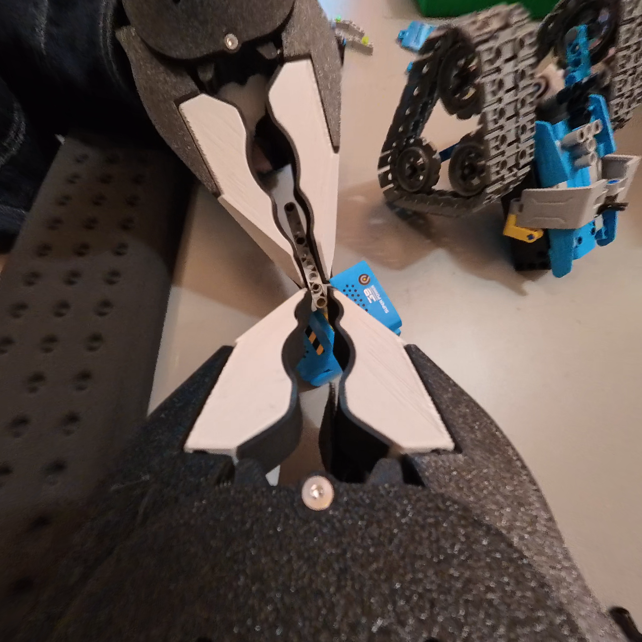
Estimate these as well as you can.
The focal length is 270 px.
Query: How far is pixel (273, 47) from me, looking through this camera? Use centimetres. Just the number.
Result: 12.2
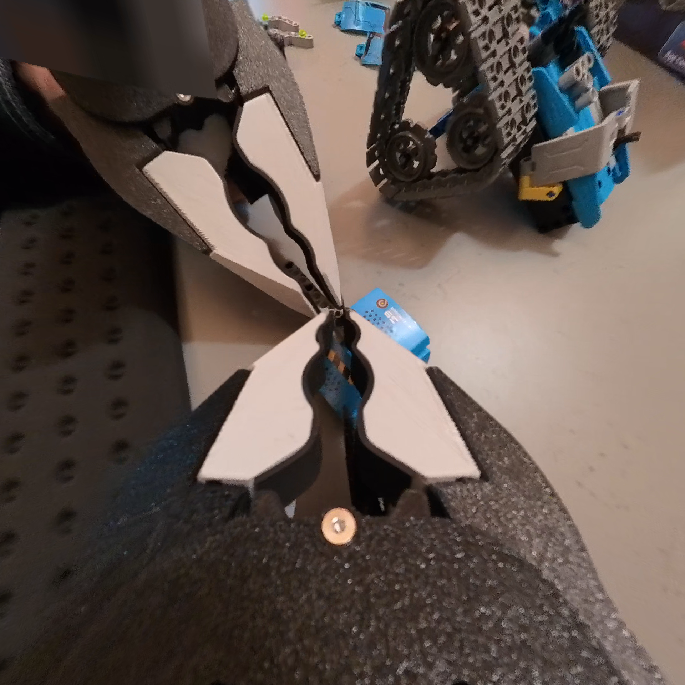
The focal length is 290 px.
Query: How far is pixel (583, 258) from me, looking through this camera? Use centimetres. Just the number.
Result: 20.2
